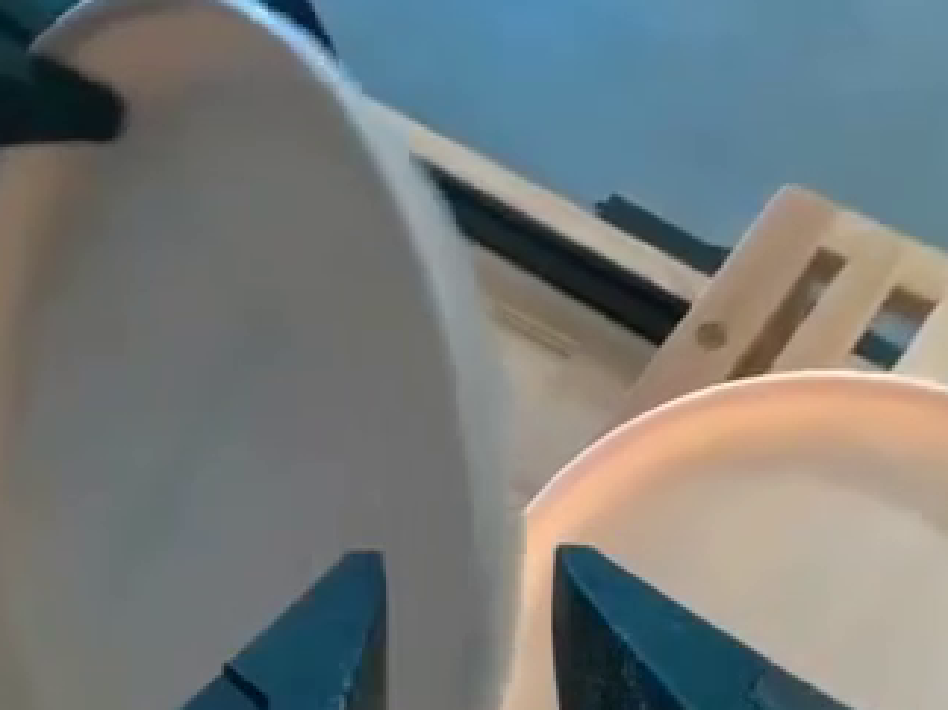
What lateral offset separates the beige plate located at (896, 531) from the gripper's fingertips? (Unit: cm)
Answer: 12.4 centimeters right.
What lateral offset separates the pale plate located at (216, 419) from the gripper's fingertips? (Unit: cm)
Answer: 4.6 centimeters left.
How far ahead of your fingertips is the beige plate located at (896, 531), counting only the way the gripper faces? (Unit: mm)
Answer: 128 millimeters.
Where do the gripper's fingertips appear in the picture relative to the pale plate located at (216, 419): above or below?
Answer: Below.
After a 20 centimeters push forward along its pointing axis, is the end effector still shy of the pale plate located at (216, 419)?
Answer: No.
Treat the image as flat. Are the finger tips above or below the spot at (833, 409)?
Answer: Below.
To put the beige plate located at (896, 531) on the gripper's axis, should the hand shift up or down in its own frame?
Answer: Down.
